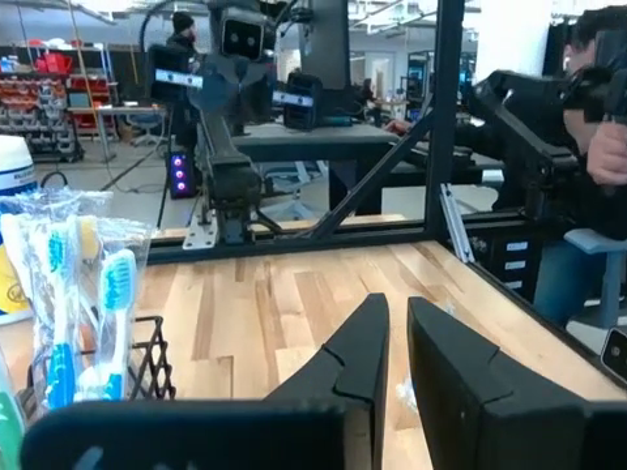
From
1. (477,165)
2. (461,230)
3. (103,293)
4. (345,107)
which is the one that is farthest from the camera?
(345,107)

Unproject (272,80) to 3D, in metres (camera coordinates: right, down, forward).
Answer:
(-0.044, -0.172, 0.479)

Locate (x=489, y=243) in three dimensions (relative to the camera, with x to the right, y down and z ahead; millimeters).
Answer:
(342, 17, 791)

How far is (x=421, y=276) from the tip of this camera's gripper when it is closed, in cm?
54.6

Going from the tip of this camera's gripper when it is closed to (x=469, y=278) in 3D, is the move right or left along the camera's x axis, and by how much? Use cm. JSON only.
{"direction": "right", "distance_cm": 21.4}

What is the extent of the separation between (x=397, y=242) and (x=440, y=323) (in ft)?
2.278

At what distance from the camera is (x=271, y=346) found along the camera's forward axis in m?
0.476

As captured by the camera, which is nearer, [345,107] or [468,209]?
[468,209]

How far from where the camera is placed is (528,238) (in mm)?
807

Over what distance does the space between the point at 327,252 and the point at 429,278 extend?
0.189 metres

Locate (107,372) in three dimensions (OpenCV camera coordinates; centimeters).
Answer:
(-10.9, 7.4, 23.7)

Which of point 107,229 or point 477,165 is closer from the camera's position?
point 107,229

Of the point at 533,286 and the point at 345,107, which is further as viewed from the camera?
the point at 345,107

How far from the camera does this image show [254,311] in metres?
0.551

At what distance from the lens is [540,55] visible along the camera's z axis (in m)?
3.503

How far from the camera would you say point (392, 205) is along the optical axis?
0.991 metres

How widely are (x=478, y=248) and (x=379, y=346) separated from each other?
0.778 m

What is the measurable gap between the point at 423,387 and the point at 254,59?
47.3 centimetres

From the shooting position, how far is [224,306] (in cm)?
57.0

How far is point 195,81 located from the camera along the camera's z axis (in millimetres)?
469

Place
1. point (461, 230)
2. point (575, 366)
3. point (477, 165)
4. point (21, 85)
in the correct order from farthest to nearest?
point (21, 85) → point (477, 165) → point (461, 230) → point (575, 366)

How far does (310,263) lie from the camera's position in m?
0.692

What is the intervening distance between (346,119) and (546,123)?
2.124ft

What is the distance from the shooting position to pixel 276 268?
2.227ft

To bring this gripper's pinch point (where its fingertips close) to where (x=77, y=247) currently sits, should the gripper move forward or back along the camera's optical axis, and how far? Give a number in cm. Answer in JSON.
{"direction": "forward", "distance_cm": 13.4}

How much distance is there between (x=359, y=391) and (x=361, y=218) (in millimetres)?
831

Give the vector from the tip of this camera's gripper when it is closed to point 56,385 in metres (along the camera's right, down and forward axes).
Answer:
(-0.154, 0.058, 0.124)
